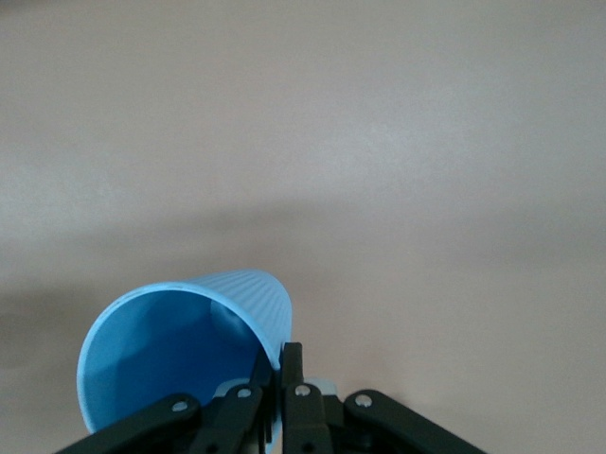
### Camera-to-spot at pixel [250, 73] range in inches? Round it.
~19in

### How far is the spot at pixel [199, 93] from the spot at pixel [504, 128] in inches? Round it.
~16in

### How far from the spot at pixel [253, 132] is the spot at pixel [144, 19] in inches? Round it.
~8in

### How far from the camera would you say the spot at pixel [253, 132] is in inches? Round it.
~19in

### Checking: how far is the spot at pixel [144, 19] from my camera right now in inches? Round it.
~19in

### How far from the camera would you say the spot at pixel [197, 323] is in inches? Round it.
~9in

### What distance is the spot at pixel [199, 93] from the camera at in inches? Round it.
~19in

